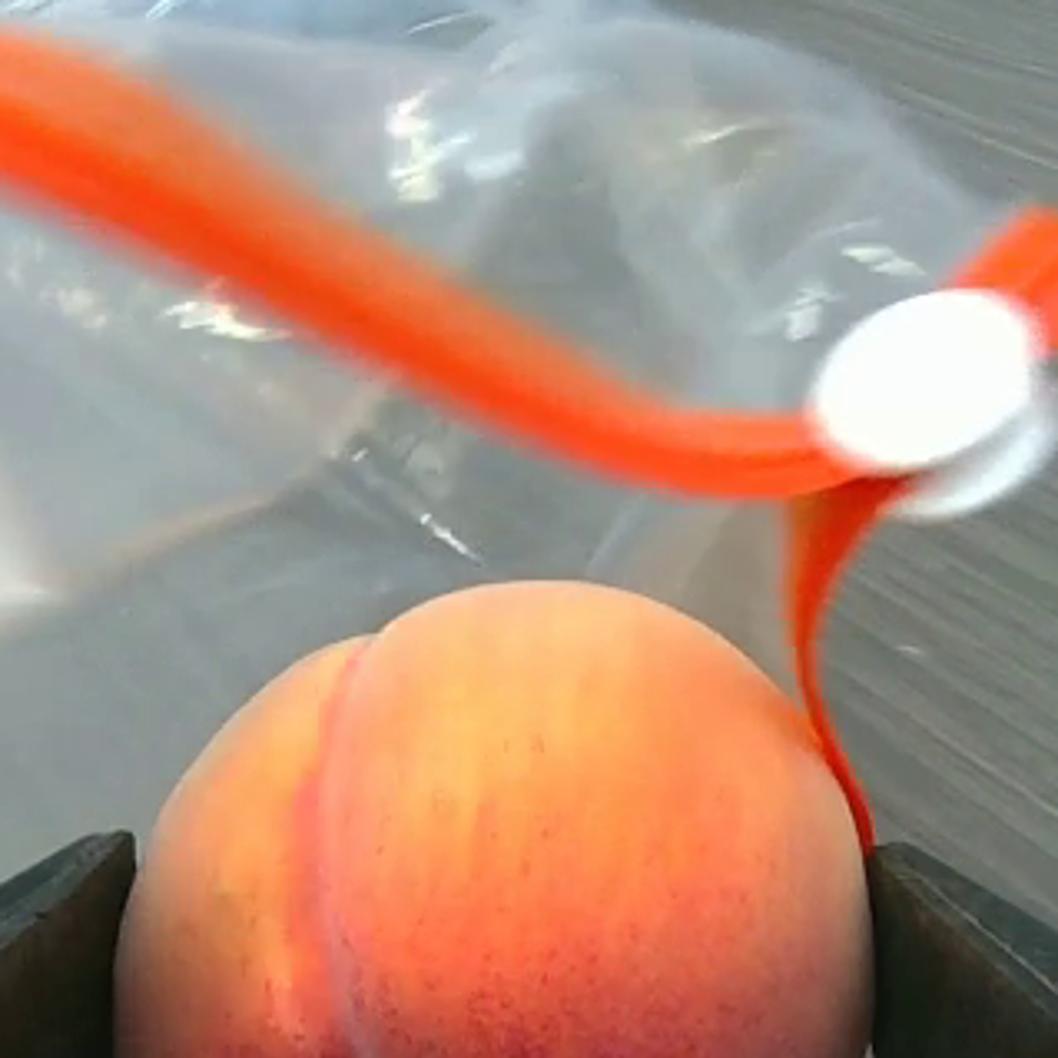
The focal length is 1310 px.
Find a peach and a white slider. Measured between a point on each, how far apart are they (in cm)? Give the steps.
Peach: at (499, 913), depth ~ 10.7 cm
White slider: at (940, 393), depth ~ 9.9 cm
Difference in the image plane ~ 5.3 cm
Depth difference = 10.7 - 9.9 = 0.8 cm
Distance = sqrt(difference in the image plane**2 + depth difference**2) = sqrt(5.3**2 + 0.8**2) = 5.4 cm
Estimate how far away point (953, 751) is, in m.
0.28
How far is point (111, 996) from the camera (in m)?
0.14
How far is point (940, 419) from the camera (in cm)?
9.9
